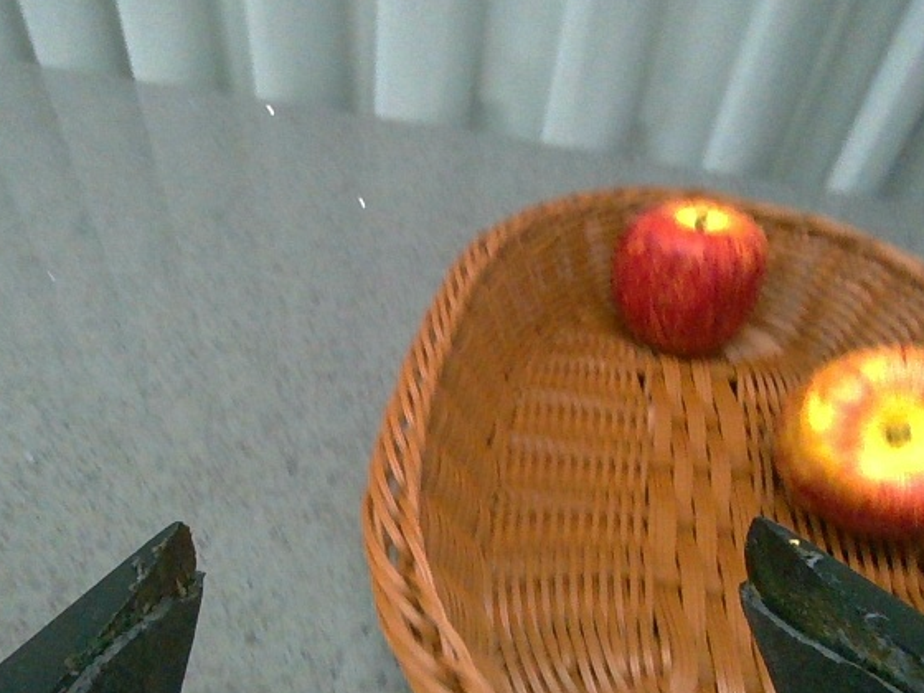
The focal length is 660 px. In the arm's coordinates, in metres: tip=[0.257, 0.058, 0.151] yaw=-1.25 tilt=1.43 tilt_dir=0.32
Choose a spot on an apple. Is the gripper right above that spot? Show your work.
Apple: pixel (690, 256)
Spot straight below the gripper: below the image
Gap right in the image ≈ 0.124 m
Gap up in the image ≈ 0.202 m
Image right, in the arm's axes = (cos(yaw), sin(yaw)) = (cos(-1.25), sin(-1.25)) = (0.315, -0.949)
Image up, in the arm's axes = (-sin(yaw), cos(yaw)) = (0.949, 0.315)
Move = gap right × image right + gap up × image up = 0.124 × (0.315, -0.949) + 0.202 × (0.949, 0.315) = (0.231, -0.054) m
Goal = tip + move = (0.257, 0.058) + (0.231, -0.054) = (0.488, 0.004) m
Distance to move = √(0.231² + (-0.054)²) = 0.237 m
Lined up (within 0.02 m)? 0.237 ≥ 0.02, so no
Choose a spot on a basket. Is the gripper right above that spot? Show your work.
Basket: pixel (570, 484)
Spot straight below the gripper: below the image
Gap right in the image ≈ 0.067 m
Gap up in the image ≈ 0.125 m
Image right, in the arm's axes = (cos(yaw), sin(yaw)) = (cos(-1.25), sin(-1.25)) = (0.315, -0.949)
Image up, in the arm's axes = (-sin(yaw), cos(yaw)) = (0.949, 0.315)
Move = gap right × image right + gap up × image up = 0.067 × (0.315, -0.949) + 0.125 × (0.949, 0.315) = (0.140, -0.024) m
Goal = tip + move = (0.257, 0.058) + (0.140, -0.024) = (0.397, 0.034) m
Distance to move = √(0.140² + (-0.024)²) = 0.142 m
Lined up (within 0.02 m)? 0.142 ≥ 0.02, so no
